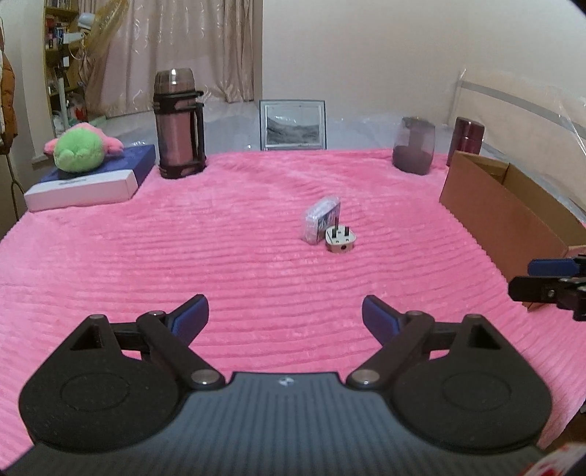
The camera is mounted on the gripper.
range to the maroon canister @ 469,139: 28 in
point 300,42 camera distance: 44 in
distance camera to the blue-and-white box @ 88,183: 21 in
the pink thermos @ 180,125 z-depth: 24 in
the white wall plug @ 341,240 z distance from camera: 17 in
